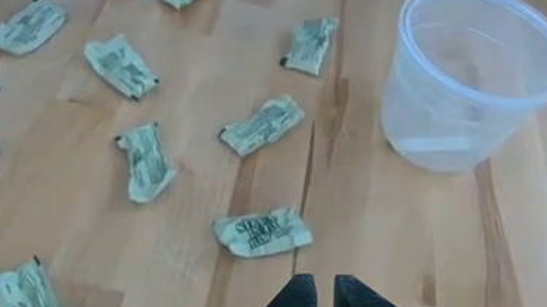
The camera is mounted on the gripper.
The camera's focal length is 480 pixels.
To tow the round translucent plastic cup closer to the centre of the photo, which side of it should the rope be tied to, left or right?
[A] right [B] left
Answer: [B]
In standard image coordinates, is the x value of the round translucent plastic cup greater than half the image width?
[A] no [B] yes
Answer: [B]
